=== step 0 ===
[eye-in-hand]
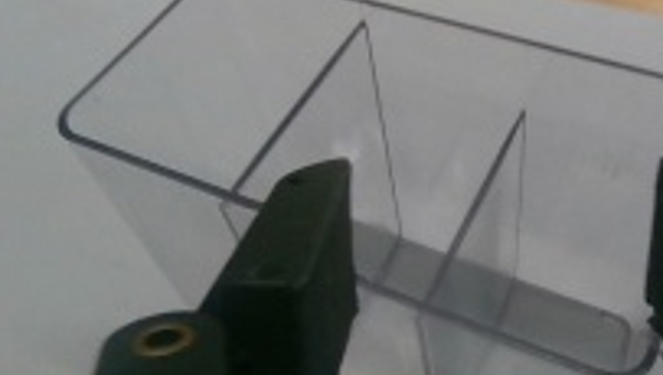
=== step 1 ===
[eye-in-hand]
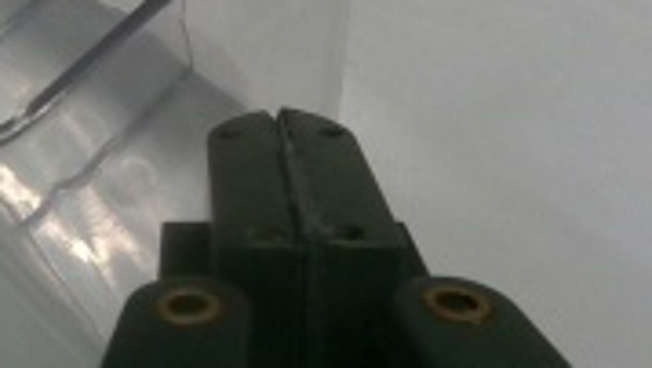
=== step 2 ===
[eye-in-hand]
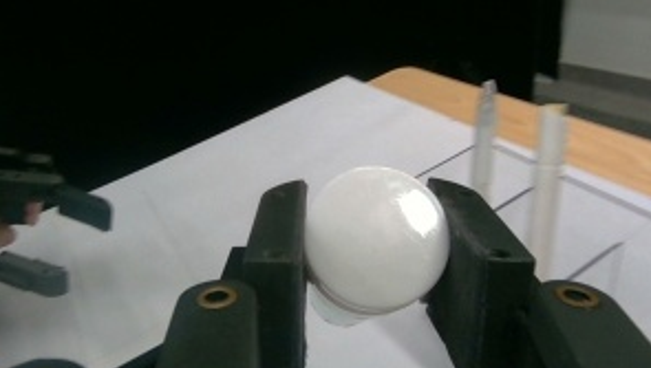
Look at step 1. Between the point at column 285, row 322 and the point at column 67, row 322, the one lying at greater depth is the point at column 67, row 322.
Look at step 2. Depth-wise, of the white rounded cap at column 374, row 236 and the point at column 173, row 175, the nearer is the white rounded cap at column 374, row 236.
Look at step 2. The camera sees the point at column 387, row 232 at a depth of 9 centimetres.
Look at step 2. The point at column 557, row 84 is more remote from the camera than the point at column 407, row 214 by 169 centimetres.
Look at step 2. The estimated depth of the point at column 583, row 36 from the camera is 166 centimetres.
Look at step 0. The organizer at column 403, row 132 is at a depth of 19 centimetres.
